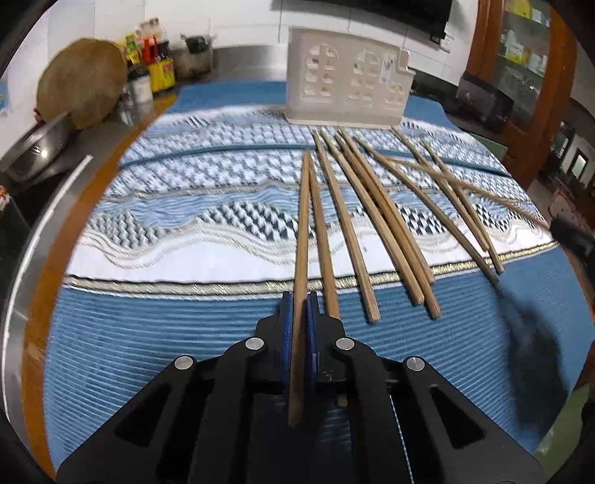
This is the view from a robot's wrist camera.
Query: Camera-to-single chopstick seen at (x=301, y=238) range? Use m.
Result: 0.16
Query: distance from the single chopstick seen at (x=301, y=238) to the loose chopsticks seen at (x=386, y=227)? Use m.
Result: 0.07
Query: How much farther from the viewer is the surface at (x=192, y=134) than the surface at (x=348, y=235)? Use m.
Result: 0.09
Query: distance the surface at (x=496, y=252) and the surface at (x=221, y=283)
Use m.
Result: 0.26
